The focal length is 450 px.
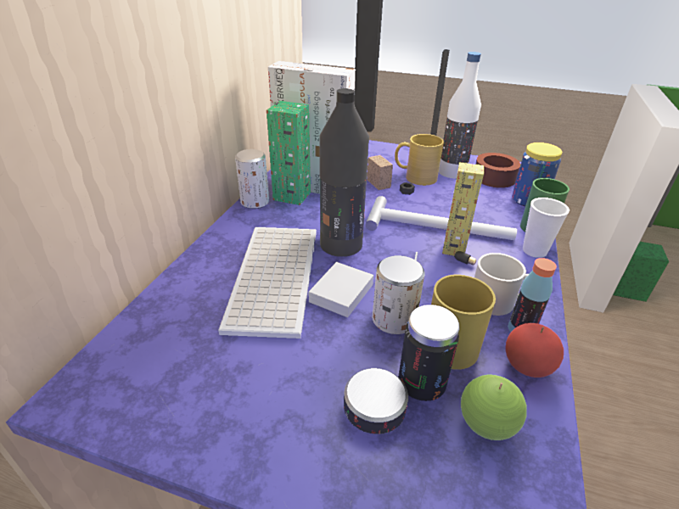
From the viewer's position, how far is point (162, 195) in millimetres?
832

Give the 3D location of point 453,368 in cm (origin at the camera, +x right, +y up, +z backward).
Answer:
(17.1, -17.1, -66.9)

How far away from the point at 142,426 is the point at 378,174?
0.755m

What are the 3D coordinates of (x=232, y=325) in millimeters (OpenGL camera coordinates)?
(-170, -113, -714)

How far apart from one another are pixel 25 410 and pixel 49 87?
0.426 metres

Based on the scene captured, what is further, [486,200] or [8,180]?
[486,200]

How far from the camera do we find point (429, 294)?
80.6cm

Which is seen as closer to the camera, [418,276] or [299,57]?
[418,276]

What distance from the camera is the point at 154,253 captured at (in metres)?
0.842

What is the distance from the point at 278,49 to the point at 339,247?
0.610 m

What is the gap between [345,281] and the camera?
79.3cm

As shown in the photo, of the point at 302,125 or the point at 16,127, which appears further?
the point at 302,125

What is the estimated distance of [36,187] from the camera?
58.4 centimetres

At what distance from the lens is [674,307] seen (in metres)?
1.977

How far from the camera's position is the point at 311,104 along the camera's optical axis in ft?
3.202

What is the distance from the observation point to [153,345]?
2.282ft

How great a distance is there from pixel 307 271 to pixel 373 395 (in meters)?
0.306
